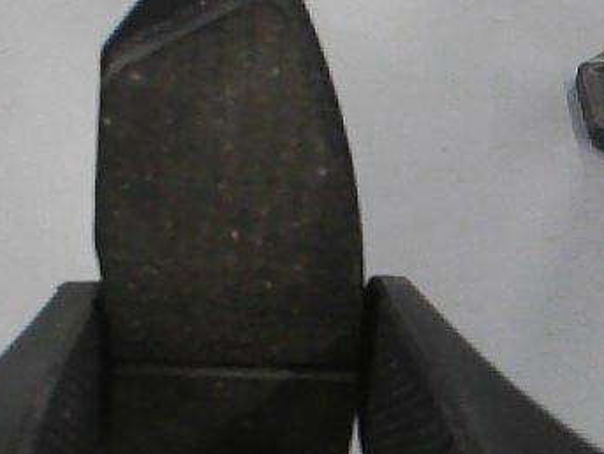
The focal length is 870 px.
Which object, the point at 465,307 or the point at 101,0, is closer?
the point at 465,307

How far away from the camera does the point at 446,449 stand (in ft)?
0.284

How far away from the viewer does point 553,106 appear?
1904 millimetres

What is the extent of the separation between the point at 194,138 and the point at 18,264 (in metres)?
1.471

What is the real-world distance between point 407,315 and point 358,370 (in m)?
0.074

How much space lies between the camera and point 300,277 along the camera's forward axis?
166 millimetres

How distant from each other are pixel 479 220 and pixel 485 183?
4.17 inches

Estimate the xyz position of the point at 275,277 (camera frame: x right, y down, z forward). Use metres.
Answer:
(-0.005, 0.009, 0.165)

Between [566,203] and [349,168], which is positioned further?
[566,203]

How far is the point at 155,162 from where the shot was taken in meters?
0.156

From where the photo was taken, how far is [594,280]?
1538 mm

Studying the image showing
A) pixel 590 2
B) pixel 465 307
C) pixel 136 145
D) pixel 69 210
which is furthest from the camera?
pixel 590 2

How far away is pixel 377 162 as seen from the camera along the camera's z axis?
1764 millimetres

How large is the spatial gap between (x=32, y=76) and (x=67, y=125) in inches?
9.09

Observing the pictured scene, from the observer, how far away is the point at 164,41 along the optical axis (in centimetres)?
15.1

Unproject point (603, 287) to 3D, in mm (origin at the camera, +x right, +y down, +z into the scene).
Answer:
(501, 98, 1529)

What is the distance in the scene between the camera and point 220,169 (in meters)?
0.157

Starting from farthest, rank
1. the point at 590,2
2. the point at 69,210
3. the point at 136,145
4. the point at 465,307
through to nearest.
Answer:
the point at 590,2 > the point at 69,210 > the point at 465,307 > the point at 136,145

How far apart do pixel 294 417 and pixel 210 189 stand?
52 mm

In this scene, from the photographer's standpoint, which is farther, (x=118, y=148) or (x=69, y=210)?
(x=69, y=210)

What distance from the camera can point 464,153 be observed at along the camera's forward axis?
5.853 ft

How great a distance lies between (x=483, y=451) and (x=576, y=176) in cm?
173.8

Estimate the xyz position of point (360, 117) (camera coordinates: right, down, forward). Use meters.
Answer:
(0.126, -0.237, 1.872)
